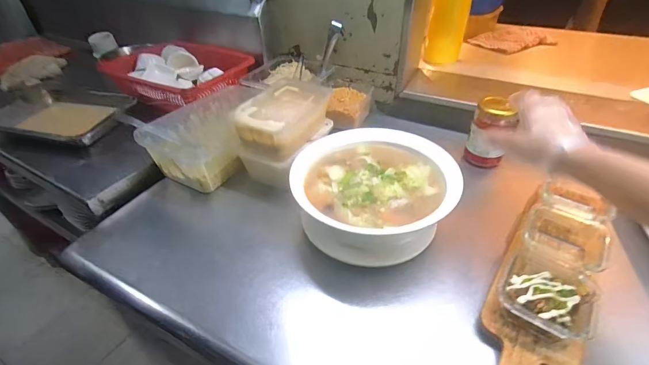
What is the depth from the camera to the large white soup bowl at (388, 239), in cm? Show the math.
Edge pixels: (289, 187), (463, 187)
Physical size across the view ≈ 26.2 cm
Size in the image = 463 − 289 = 174 px
Focal length ≈ 350 px
Depth = focal length × physical size ÷ size in the image = 350 × 26.2 ÷ 174 = 52.7 cm
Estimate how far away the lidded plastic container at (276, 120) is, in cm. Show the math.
Edge pixels: (232, 118), (325, 118)
Physical size across the view ≈ 16.3 cm
Size in the image = 325 − 232 = 93 px
Depth = focal length × physical size ÷ size in the image = 350 × 16.3 ÷ 93 = 61.3 cm
